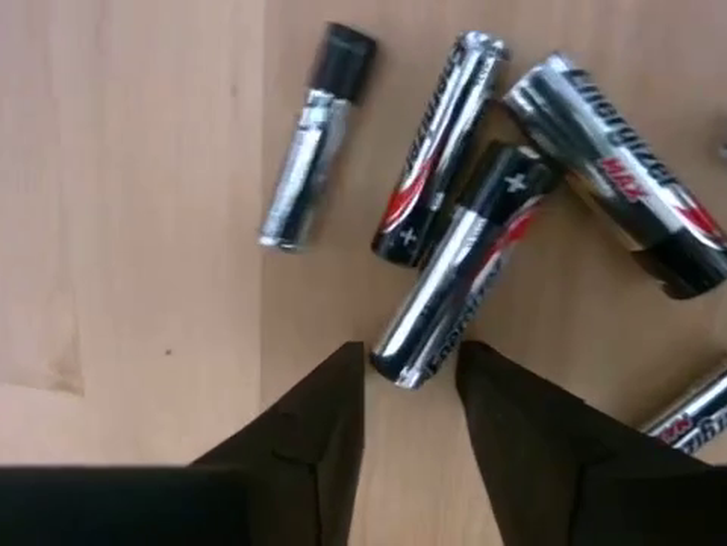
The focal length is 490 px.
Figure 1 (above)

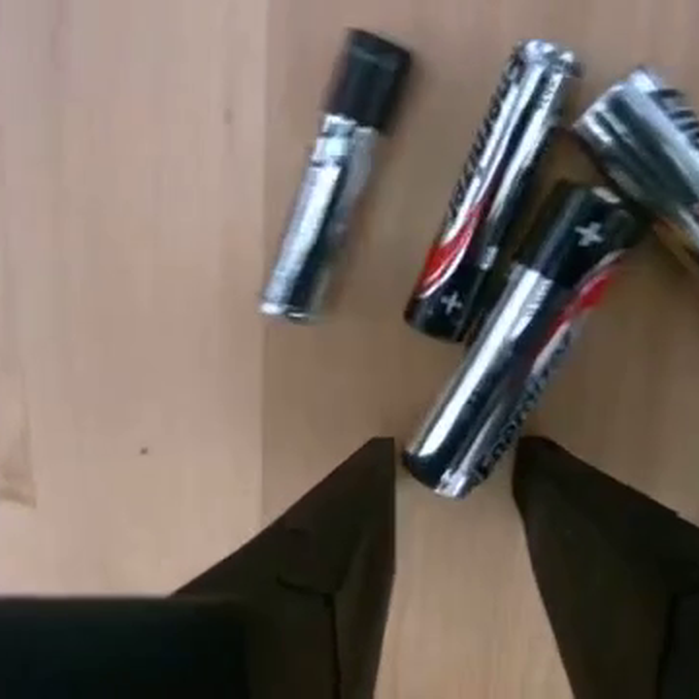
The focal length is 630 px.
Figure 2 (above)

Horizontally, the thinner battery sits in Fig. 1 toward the right.
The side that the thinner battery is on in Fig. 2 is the right.
